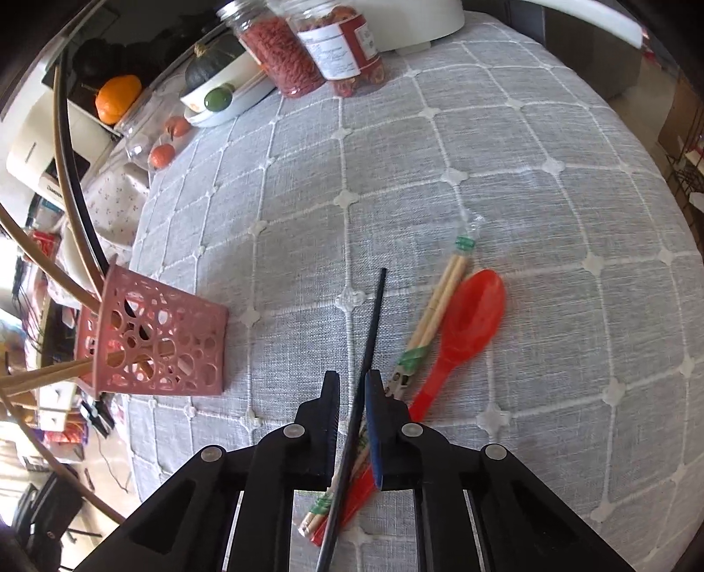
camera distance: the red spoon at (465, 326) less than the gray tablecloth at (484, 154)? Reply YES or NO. YES
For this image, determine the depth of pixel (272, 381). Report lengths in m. Roughly 0.158 m
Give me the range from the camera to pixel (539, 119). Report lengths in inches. Roughly 5.0 in
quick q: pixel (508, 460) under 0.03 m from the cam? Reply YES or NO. NO
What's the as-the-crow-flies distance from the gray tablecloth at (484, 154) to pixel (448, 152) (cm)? Roughly 2.4 cm
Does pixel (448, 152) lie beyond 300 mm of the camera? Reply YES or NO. NO
